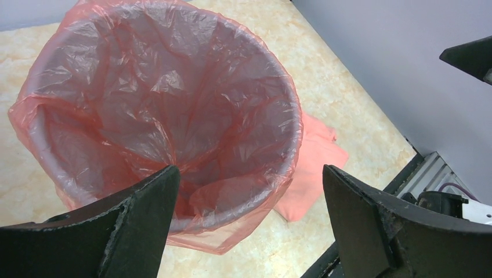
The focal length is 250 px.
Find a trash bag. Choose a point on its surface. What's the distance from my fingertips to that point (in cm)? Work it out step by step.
Where the fingertips would meet: pixel (250, 171), depth ~ 14.9 cm
Trash bag: pixel (158, 89), depth ~ 33.5 cm
Forward = object depth - fingertip depth = 33.5 - 14.9 = 18.6 cm
Right of the fingertips ~ -12.3 cm
Down from the fingertips ~ -8.6 cm
Straight-line distance = sqrt(forward**2 + right**2 + down**2) = sqrt(18.6**2 + (-12.3)**2 + (-8.6)**2) = 23.9 cm
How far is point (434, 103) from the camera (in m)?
0.709
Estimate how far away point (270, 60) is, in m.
0.296
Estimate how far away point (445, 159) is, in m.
0.751
